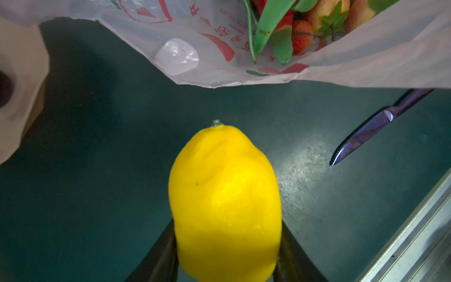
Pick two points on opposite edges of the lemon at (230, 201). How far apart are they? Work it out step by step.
Physical span ≈ 5.8 cm
Opposite edges: (169, 204), (280, 199)
Span in pixels = √((280 − 169)² + (204 − 199)²) = 111 px
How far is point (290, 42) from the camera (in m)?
0.172
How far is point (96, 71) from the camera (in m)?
0.210
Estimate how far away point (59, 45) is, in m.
0.208
